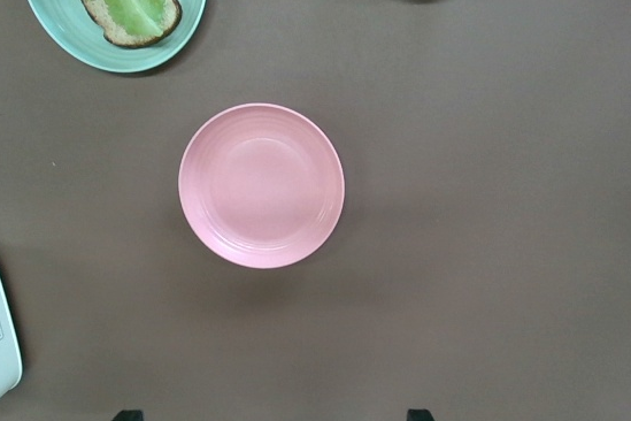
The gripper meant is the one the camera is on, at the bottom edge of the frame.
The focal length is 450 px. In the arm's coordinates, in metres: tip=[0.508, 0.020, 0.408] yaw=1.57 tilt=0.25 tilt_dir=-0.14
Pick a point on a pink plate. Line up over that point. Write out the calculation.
Pink plate: at (261, 180)
Going straight down, the gripper lands at: (306, 190)
Gap right in the picture ≈ -0.056 m
Gap up in the picture ≈ 0.014 m
Picture right, in the arm's axes = (cos(yaw), sin(yaw)) = (cos(1.57), sin(1.57)) = (0.001, 1.000)
Picture up, in the arm's axes = (-sin(yaw), cos(yaw)) = (-1.000, 0.001)
Move = gap right × picture right + gap up × picture up = -0.056 × (0.001, 1.000) + 0.014 × (-1.000, 0.001) = (-0.014, -0.056) m
Target = tip + move = (0.508, 0.020) + (-0.014, -0.056) = (0.494, -0.036) m
Length of the move = √((-0.014)² + (-0.056)²) = 0.058 m
Lined up already (within 0.02 m)? 0.058 ≥ 0.02, so no
